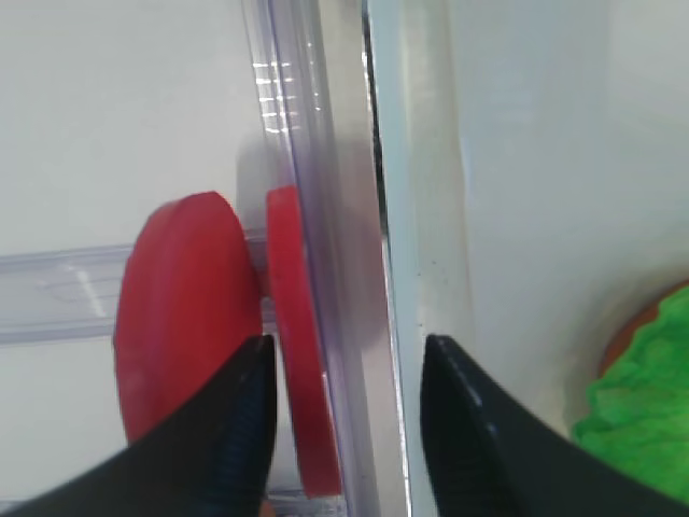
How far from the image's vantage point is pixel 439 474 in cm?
10.3

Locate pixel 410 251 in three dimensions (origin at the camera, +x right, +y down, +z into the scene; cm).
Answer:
(2.2, 0.5, 18.0)

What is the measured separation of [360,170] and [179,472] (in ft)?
0.390

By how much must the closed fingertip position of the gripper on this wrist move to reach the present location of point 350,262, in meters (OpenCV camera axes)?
(0.001, -0.019, 0.062)

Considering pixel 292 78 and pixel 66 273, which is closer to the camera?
pixel 292 78

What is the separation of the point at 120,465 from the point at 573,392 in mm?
172

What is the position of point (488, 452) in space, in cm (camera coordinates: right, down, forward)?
(2.0, 3.1, 7.5)

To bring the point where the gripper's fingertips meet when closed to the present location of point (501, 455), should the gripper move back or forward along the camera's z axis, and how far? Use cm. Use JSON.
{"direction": "back", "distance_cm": 4.9}

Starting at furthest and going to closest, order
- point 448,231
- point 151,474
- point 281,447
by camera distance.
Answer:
point 281,447 > point 448,231 > point 151,474

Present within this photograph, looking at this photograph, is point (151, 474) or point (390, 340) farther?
point (390, 340)

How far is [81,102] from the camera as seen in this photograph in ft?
0.556

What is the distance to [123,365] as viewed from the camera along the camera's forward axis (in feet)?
0.340

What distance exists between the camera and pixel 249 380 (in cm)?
9.4

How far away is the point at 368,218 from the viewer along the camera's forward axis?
0.177 metres

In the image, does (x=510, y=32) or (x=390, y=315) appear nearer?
(x=510, y=32)

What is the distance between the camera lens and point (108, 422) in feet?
0.702

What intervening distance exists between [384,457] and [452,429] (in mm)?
129

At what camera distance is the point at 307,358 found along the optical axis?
105 millimetres

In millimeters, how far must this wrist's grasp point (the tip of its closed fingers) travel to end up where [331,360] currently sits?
79

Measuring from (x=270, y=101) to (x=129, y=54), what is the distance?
0.148 ft

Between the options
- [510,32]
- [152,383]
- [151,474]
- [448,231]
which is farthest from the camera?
[448,231]

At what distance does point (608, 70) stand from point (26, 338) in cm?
22.2

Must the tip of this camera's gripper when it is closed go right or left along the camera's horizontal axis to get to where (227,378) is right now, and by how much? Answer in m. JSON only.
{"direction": "left", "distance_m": 0.022}

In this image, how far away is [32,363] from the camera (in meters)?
0.206

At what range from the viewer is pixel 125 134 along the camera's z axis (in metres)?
0.172

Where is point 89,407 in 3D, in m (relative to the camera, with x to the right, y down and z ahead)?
(-0.102, 0.069, 0.212)

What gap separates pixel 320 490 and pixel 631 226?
0.413ft
